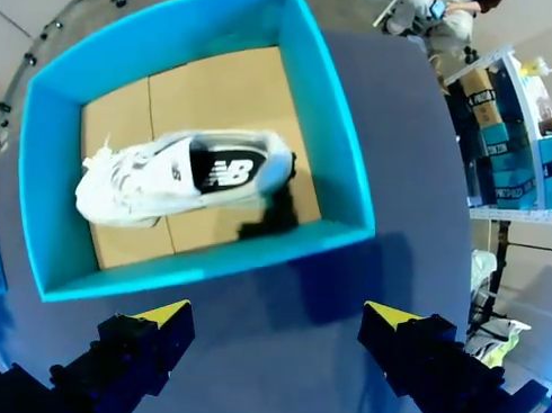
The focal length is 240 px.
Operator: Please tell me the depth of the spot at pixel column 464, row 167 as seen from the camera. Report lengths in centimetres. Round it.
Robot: 101
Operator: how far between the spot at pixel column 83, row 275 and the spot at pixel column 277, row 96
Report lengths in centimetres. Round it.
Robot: 39
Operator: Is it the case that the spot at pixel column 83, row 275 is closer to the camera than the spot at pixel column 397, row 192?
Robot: yes
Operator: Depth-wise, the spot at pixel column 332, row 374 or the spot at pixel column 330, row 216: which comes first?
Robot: spot at pixel column 330, row 216
